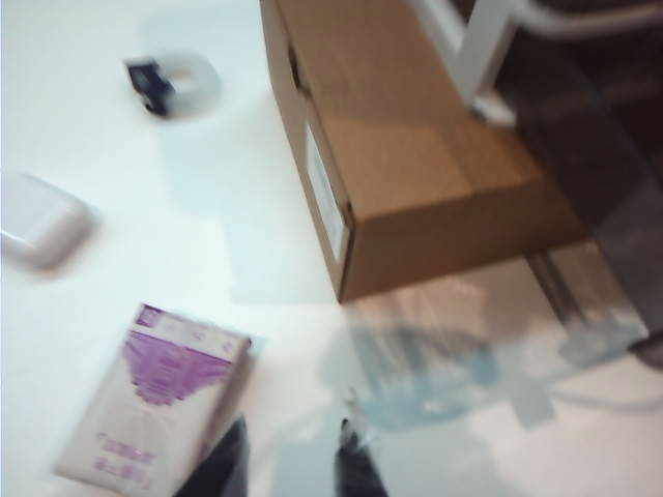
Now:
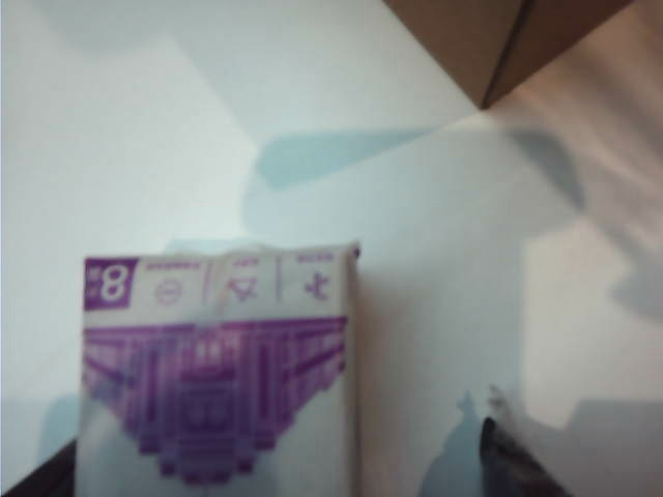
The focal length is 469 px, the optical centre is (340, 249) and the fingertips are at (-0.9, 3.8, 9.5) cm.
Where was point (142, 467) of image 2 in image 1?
[129, 388]
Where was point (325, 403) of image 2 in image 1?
[208, 391]
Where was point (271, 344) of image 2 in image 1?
[200, 361]
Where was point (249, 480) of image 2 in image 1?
[168, 408]
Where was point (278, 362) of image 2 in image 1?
[198, 369]
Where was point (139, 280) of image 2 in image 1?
[161, 319]
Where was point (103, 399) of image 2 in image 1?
[125, 357]
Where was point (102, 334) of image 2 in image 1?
[136, 333]
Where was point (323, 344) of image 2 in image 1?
[218, 369]
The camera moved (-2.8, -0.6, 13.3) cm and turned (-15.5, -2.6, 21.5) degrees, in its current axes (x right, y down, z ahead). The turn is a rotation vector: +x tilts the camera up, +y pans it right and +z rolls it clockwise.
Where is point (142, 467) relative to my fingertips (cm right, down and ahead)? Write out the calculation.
Match in image 1: (129, 388)
Lens distortion: small
Corrected for the turn = (129, 388) rotated by (15.5, 2.6, -21.5) degrees = (203, 317)
Disparity in y = 317 - 467 = -150 px
Pixels from centre = 317 - 249 = 68 px
Depth = (focal length · move down - pixels from centre · move ahead) / disparity = (469 · (-0.6) - 68 · 13.3) / (-150) = (-281.4 - 904.4) / (-150) = -1185.8 / (-150) = 7.9 cm
Right of the camera = (x - centre x) · depth / focal length = (142 - 340) · 7.9 / 469 = -3.3 cm
Down from the camera = (y - centre y) · depth / focal length = (467 - 249) · 7.9 / 469 = 3.7 cm
Offset = (right, down, depth) - fingertips = (-3.3, 3.7, 7.9) - (-0.9, 3.8, 9.5) = (-2.4, -0.1, -1.6) cm
Between the fingers? maybe
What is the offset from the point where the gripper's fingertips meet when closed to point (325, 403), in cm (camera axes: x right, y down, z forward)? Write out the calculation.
Match in image 1: (208, 391)
Lens distortion: small
Corrected for the turn = (208, 391) rotated by (15.5, 2.6, -21.5) degrees = (271, 294)
Disparity in y = 294 - 403 = -109 px
Pixels from centre = 294 - 249 = 45 px
Depth = (focal length · move down - pixels from centre · move ahead) / disparity = (469 · (-0.6) - 45 · 13.3) / (-109) = (-281.4 - 598.5) / (-109) = -879.9 / (-109) = 8.1 cm
Right of the camera = (x - centre x) · depth / focal length = (325 - 340) · 8.1 / 469 = -0.3 cm
Down from the camera = (y - centre y) · depth / focal length = (403 - 249) · 8.1 / 469 = 2.7 cm
Offset = (right, down, depth) - fingertips = (-0.3, 2.7, 8.1) - (-0.9, 3.8, 9.5) = (0.6, -1.1, -1.4) cm
Between the fingers? maybe
